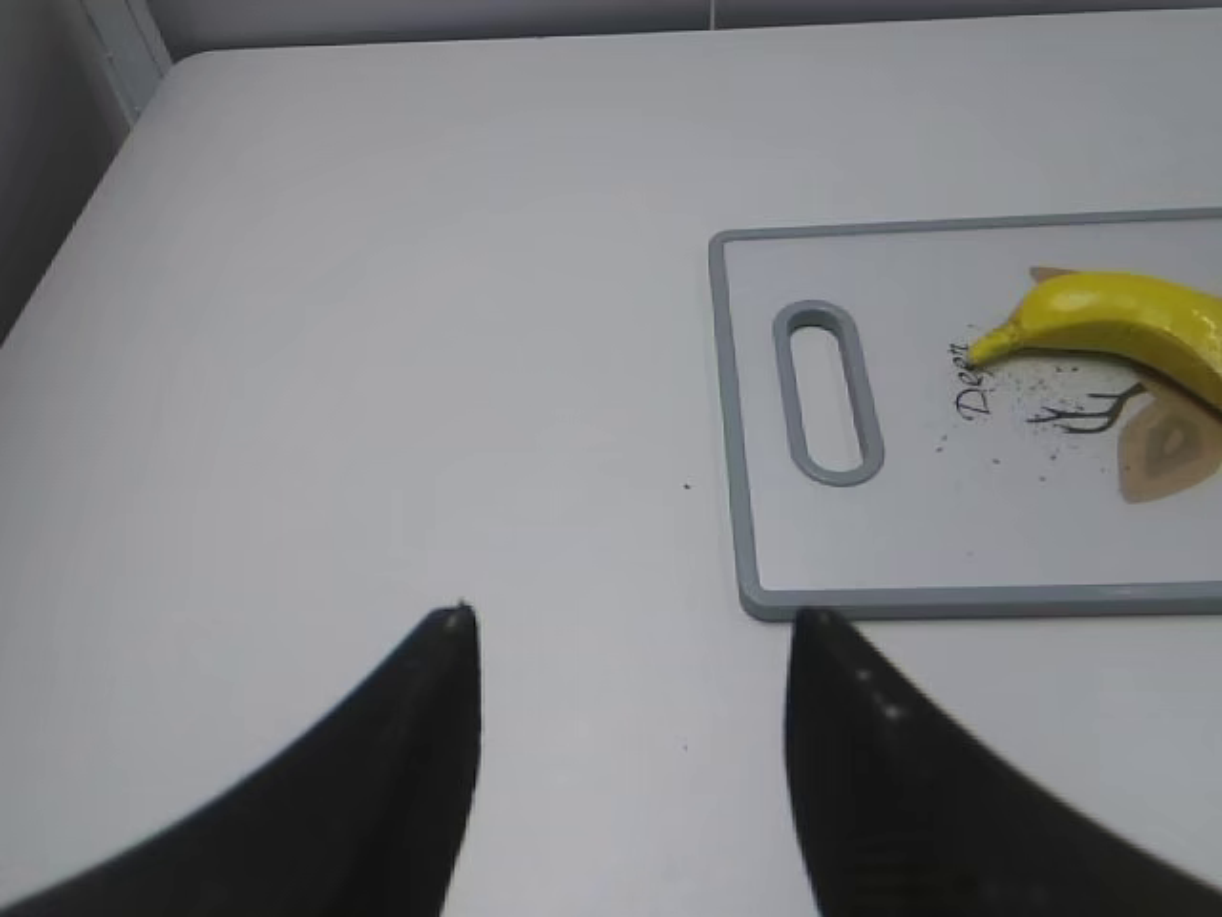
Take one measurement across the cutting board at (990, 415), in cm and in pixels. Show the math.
True size: about 18.7 cm
Endpoints: (724, 422), (1155, 412)
Apparent size = sqrt((1155 - 724)^2 + (422 - 412)^2) = 431 px
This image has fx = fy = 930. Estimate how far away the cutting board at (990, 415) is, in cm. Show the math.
Distance from the camera = focal length * true size / apparent size = 930 * 18.7 / 431 = 40.4 cm
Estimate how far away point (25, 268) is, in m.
0.58
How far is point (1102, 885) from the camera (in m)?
0.06
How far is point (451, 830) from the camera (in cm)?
10.6
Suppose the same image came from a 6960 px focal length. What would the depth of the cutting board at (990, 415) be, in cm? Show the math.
Distance from the camera = focal length * true size / apparent size = 6960 * 18.7 / 431 = 302.0 cm
